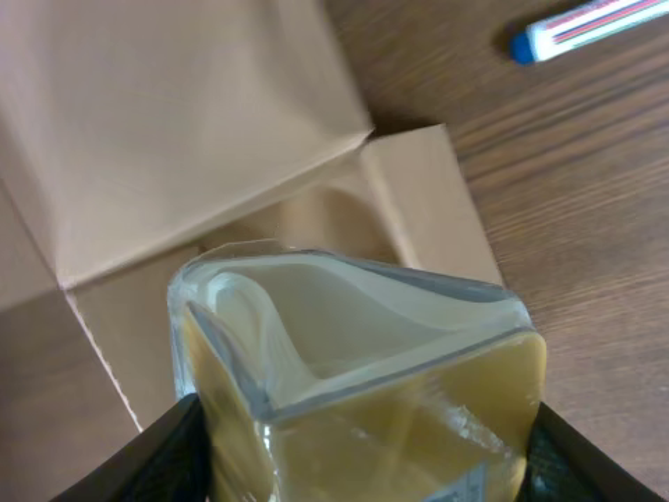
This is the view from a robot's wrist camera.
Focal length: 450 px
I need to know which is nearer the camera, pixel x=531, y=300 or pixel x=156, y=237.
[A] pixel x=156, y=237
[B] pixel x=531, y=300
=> [A] pixel x=156, y=237
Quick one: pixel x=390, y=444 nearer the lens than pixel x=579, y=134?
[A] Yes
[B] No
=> [A] Yes
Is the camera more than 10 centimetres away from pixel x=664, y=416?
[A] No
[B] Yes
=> [B] Yes
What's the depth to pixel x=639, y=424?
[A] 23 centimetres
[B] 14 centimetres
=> [A] 23 centimetres
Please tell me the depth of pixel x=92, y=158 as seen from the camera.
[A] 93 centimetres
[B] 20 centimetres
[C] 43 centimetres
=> [B] 20 centimetres
